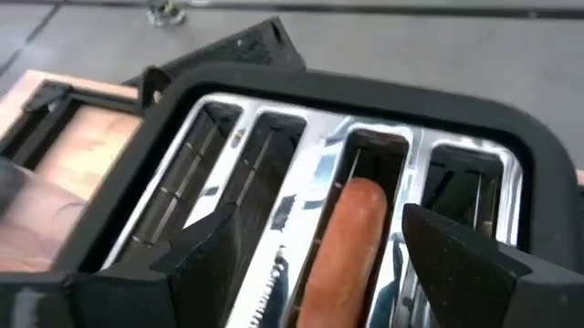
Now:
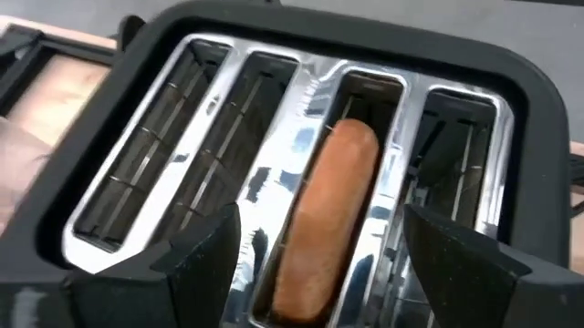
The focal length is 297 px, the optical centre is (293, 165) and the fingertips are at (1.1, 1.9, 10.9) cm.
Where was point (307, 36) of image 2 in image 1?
[312, 97]
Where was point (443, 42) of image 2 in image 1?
[445, 100]
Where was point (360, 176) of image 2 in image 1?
[374, 225]
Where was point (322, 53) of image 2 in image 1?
[328, 112]
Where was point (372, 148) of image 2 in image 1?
[381, 205]
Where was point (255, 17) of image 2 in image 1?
[264, 81]
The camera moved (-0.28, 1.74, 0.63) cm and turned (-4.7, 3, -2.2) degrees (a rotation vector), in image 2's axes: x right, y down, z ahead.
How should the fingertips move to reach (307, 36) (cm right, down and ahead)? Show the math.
Match in image 1: (312, 97)
Lens distortion: small
With the camera's turn undone = (312, 97) rotated by (4.7, -3, 2.2) degrees = (300, 71)
Parallax in y = 71 − 36 = 35 px
Pixels from centre = 71 − 165 = -94 px
Depth = (focal length × move down − pixels from centre × move ahead) / parallax = (297 × 1.74 − (-94) × 0.63) / 35 = (516.78 − (-59.22)) / 35 = 576 / 35 = 16.5 cm
Right of the camera = (x − centre x) × depth / focal length = (307 − 293) × 16.5 / 297 = 0.8 cm
Down from the camera = (y − centre y) × depth / focal length = (36 − 165) × 16.5 / 297 = -7.2 cm
From the fingertips = (right, down, depth) − fingertips = (0.8, -7.2, 16.5) − (1.1, 1.9, 10.9) = (-0.3, -9.1, 5.6) cm
Between the fingers? no
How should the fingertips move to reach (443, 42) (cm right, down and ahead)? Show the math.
Match in image 1: (445, 100)
Lens distortion: small
With the camera's turn undone = (445, 100) rotated by (4.7, -3, 2.2) degrees = (432, 82)
Parallax in y = 82 − 42 = 40 px
Pixels from centre = 82 − 165 = -83 px
Depth = (focal length × move down − pixels from centre × move ahead) / parallax = (297 × 1.74 − (-83) × 0.63) / 40 = (516.78 − (-52.29)) / 40 = 569.07 / 40 = 14.2 cm
Right of the camera = (x − centre x) × depth / focal length = (443 − 293) × 14.2 / 297 = 7.2 cm
Down from the camera = (y − centre y) × depth / focal length = (42 − 165) × 14.2 / 297 = -5.9 cm
From the fingertips = (right, down, depth) − fingertips = (7.2, -5.9, 14.2) − (1.1, 1.9, 10.9) = (6.1, -7.8, 3.3) cm
Between the fingers? no
